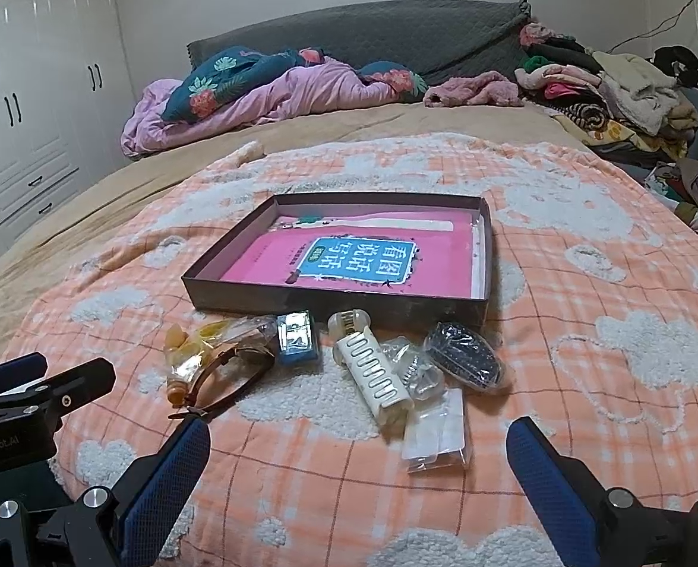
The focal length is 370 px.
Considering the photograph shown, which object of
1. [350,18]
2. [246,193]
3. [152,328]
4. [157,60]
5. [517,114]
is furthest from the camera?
[157,60]

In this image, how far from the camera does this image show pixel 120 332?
362 millimetres

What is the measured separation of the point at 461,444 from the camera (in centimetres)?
19.4

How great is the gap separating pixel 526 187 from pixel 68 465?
742 millimetres

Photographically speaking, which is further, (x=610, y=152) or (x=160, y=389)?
(x=610, y=152)

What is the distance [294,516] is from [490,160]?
72.8 centimetres

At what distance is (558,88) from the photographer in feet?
4.234

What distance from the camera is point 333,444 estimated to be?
23.3 centimetres

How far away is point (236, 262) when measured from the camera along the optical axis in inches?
17.58

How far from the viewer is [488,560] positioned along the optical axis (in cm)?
15.7

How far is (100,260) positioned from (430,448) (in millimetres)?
591

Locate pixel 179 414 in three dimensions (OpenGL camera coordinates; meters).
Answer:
(-0.142, -0.106, -0.266)

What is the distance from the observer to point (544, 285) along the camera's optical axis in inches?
12.93

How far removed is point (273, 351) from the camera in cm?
29.9

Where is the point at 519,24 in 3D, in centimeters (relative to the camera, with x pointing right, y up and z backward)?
(94.0, 151.1, -151.9)

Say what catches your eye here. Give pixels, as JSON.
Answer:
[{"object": "clear packet", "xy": [437, 434]}]

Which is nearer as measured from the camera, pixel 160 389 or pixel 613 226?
pixel 160 389

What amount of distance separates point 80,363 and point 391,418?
362 mm
